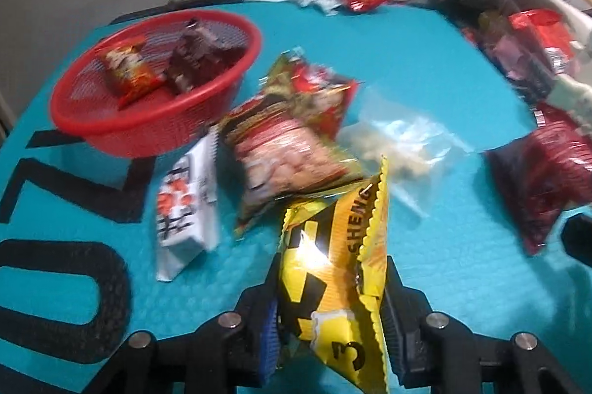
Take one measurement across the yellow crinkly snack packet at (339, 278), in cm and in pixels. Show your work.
Physical size ≈ 3.3 cm
Opposite edges: (279, 279), (386, 278)
Apparent size = √((386 - 279)² + (279 - 278)²) = 107 px
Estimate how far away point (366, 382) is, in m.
0.07
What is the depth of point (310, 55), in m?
0.30
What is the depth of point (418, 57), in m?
0.32
